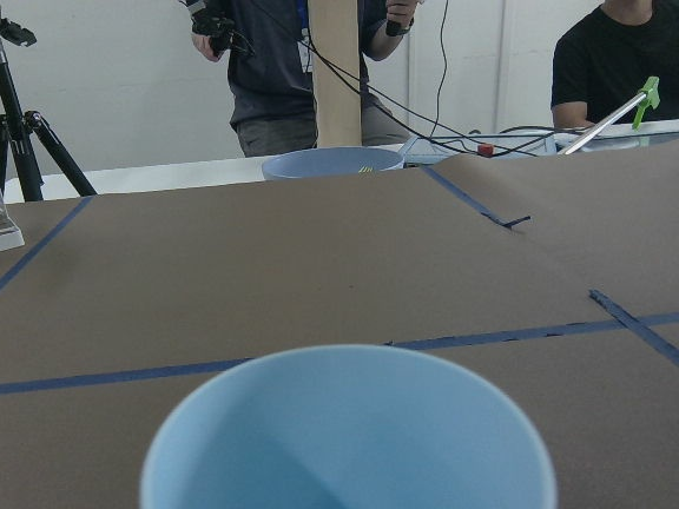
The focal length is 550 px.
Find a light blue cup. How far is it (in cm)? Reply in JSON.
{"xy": [327, 454], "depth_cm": 16.1}
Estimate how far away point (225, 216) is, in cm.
53.9
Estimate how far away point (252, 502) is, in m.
0.154
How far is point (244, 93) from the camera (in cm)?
157.6
